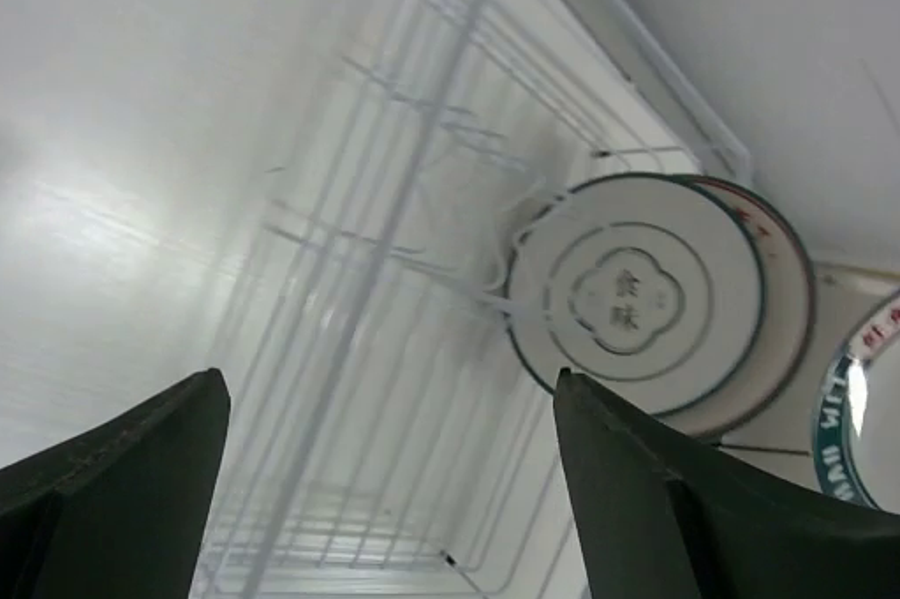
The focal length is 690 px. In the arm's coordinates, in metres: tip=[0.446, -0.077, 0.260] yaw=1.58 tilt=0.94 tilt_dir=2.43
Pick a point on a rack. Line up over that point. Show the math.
Rack: pixel (390, 525)
Spot straight below the gripper: (56, 255)
Error right in the picture ≈ 0.209 m
Error up in the picture ≈ -0.231 m
Picture right, in the arm's axes = (cos(yaw), sin(yaw)) = (cos(1.58), sin(1.58)) = (-0.009, 1.000)
Picture up, in the arm's axes = (-sin(yaw), cos(yaw)) = (-1.000, -0.009)
Move = error right × picture right + error up × picture up = 0.209 × (-0.009, 1.000) + (-0.231) × (-1.000, -0.009) = (0.229, 0.211) m
Target = tip + move = (0.446, -0.077) + (0.229, 0.211) = (0.675, 0.134) m
Distance to move = √(0.229² + 0.211²) = 0.311 m
Already lined up (within 0.02 m)? 0.311 ≥ 0.02, so no
